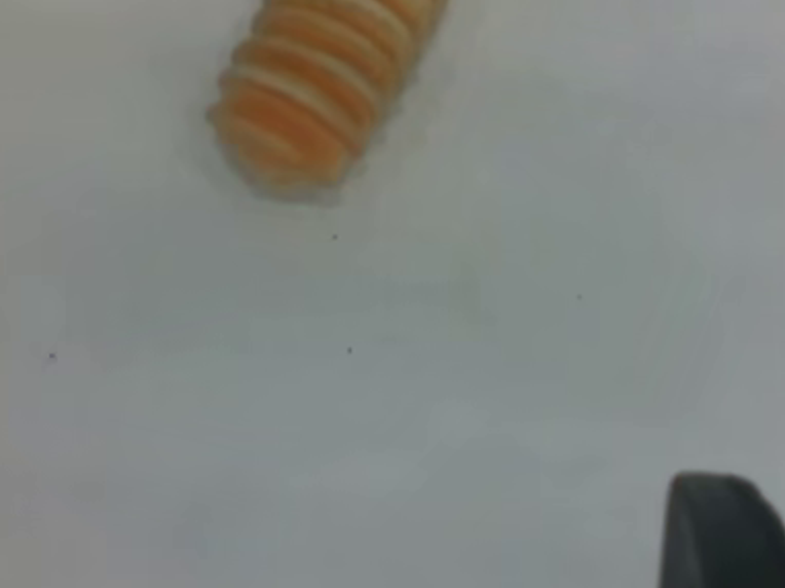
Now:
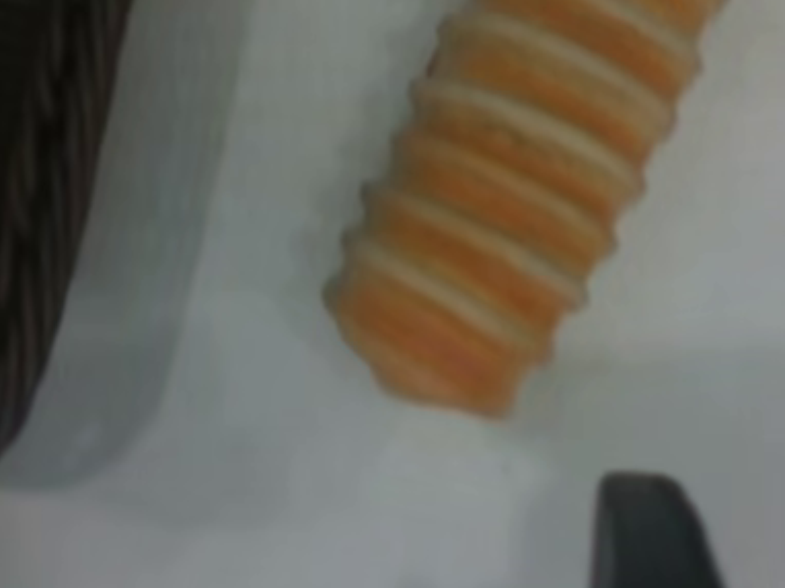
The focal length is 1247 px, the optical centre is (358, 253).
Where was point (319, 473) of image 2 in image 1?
[203, 250]
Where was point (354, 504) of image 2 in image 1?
[228, 268]
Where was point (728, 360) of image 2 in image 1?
[483, 174]
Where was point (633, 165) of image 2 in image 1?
[411, 31]
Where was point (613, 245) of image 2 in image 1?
[400, 81]
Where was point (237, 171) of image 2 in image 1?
[147, 68]
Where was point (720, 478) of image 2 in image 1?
[480, 243]
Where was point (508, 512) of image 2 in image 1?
[337, 270]
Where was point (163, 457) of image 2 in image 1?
[90, 243]
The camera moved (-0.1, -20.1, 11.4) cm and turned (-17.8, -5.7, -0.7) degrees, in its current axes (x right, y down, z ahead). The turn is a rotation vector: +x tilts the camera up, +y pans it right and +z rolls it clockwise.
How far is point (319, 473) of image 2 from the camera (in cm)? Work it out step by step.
Match in image 1: (203, 250)
Lens distortion: small
Without the rotation = (203, 250) rotated by (17.8, 5.7, 0.7) degrees = (327, -151)
Shift in y = -151 − 473 = -624 px
Pixels from centre = -151 − 253 = -404 px
Depth = (focal length × move down − pixels from centre × move ahead) ÷ shift = (1247 × (-20.1) − (-404) × 11.4) ÷ (-624) = (-25064.7 − (-4605.6)) ÷ (-624) = -20459.1 ÷ (-624) = 32.8 cm
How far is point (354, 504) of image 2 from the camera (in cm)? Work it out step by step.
Match in image 1: (228, 268)
Lens distortion: small
Without the rotation = (228, 268) rotated by (17.8, 5.7, 0.7) degrees = (353, -131)
Shift in y = -131 − 504 = -635 px
Pixels from centre = -131 − 253 = -384 px
Depth = (focal length × move down − pixels from centre × move ahead) ÷ shift = (1247 × (-20.1) − (-384) × 11.4) ÷ (-635) = (-25064.7 − (-4377.6)) ÷ (-635) = -20687.1 ÷ (-635) = 32.6 cm
